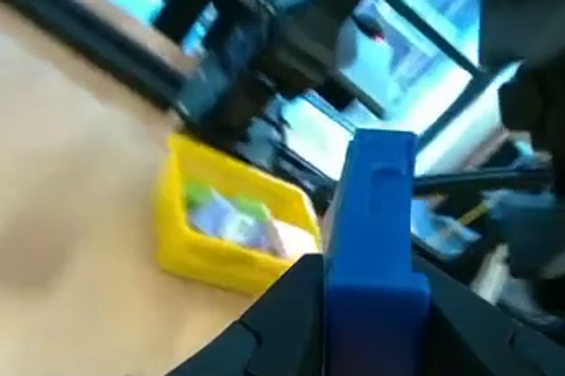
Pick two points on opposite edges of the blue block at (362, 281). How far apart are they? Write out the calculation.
Physical size ≈ 1.7 cm
Edges: (325, 281), (427, 282)
Size in the image = √((427 − 325)² + (282 − 281)²) = 102 px
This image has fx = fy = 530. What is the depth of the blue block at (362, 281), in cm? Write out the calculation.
Distance from the camera = focal length × physical size / size in the image = 530 × 1.7 / 102 = 8.8 cm
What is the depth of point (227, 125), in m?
0.584
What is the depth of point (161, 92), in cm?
57.5
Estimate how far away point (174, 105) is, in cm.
56.9
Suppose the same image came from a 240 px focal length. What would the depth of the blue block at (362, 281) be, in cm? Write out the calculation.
Distance from the camera = focal length × physical size / size in the image = 240 × 1.7 / 102 = 4.0 cm
